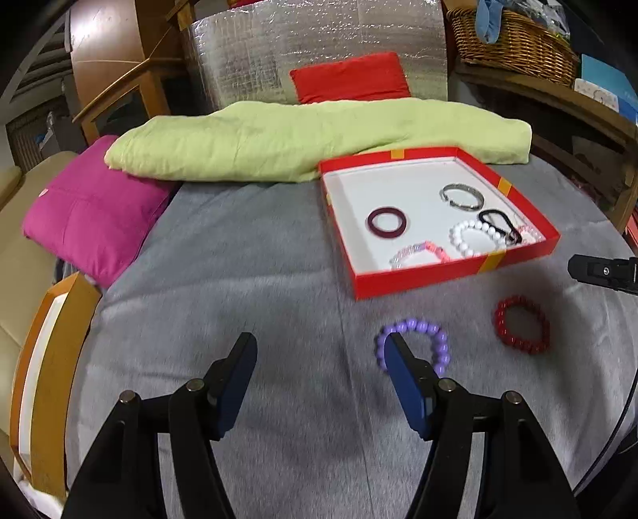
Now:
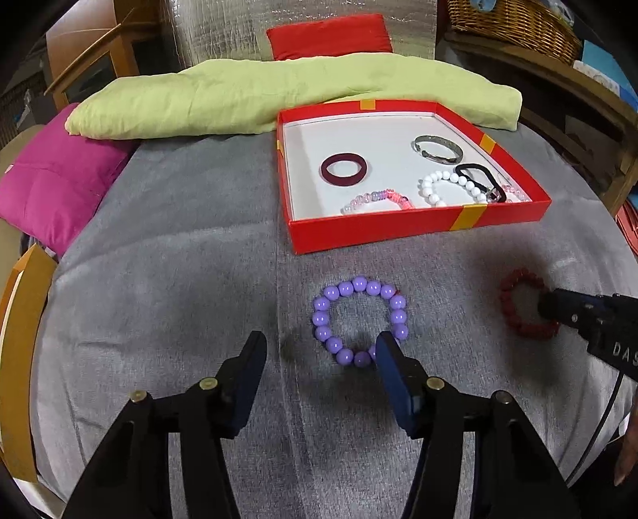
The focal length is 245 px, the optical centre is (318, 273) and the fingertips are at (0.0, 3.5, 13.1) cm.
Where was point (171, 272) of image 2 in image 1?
[240, 314]
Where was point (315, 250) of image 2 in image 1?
[372, 297]
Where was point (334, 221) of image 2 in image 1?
[389, 274]
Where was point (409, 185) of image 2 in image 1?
[442, 236]
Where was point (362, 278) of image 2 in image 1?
[413, 319]
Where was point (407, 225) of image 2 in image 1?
[444, 273]
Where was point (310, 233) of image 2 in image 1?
[369, 284]
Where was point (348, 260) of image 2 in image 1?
[399, 304]
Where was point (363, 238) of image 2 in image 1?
[410, 285]
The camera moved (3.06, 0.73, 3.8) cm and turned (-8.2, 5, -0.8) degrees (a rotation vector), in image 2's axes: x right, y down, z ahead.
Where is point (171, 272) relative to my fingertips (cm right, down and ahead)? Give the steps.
In image 1: (240, 314)
Lens distortion: too large to triangulate
Depth ≈ 17.9 cm
Right of the camera ≈ -12.4 cm
Down from the camera ≈ -0.1 cm
Offset = (right, down, depth) − fingertips = (-12.4, -0.1, 17.9) − (0.0, 3.5, 13.1) = (-12.4, -3.6, 4.8) cm
Between the fingers? no
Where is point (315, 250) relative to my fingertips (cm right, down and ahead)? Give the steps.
In image 1: (372, 297)
Lens distortion: small
Corrected for the turn = (372, 297) rotated by (8.2, -5, 0.8) degrees = (350, 262)
Parallax in x = 350 − 315 = 35 px
Pixels from centre = 350 − 318 = 32 px
Depth = (focal length × move right − pixels from centre × move ahead) ÷ parallax = (245 × 3.06 − 32 × 3.8) ÷ 35 = (749.7 − 121.6) ÷ 35 = 628.1 ÷ 35 = 17.9 cm
Right of the camera = (x − centre x) × depth ÷ focal length = (315 − 318) × 17.9 ÷ 245 = -0.2 cm
Down from the camera = (y − centre y) × depth ÷ focal length = (250 − 273) × 17.9 ÷ 245 = -1.7 cm
Offset = (right, down, depth) − fingertips = (-0.2, -1.7, 17.9) − (0.0, 3.5, 13.1) = (-0.2, -5.2, 4.8) cm
Between the fingers? no
